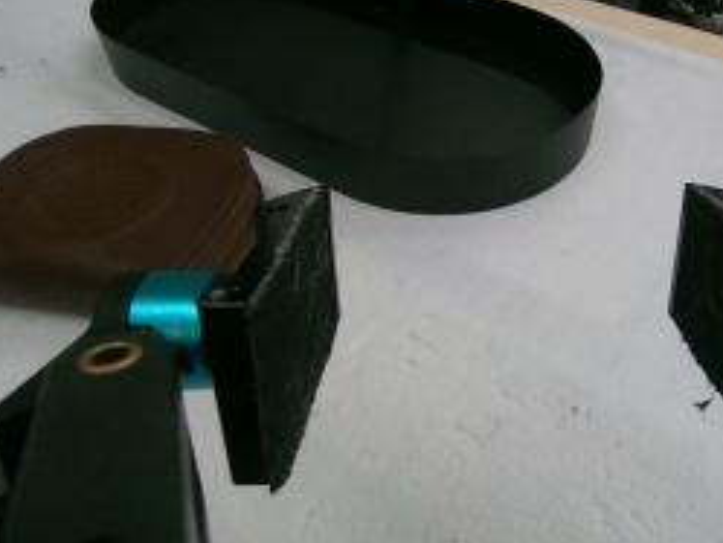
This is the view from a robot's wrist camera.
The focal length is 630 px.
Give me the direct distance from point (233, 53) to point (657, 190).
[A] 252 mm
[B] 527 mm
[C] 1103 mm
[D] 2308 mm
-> [A]
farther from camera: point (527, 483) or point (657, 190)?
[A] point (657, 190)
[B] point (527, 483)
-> [A]
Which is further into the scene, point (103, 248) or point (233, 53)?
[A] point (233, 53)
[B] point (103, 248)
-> [A]
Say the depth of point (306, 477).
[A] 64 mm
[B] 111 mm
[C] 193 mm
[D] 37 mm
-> [C]
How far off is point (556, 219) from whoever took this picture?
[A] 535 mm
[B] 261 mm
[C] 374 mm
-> [B]
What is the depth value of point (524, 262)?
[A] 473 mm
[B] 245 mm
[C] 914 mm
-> [B]
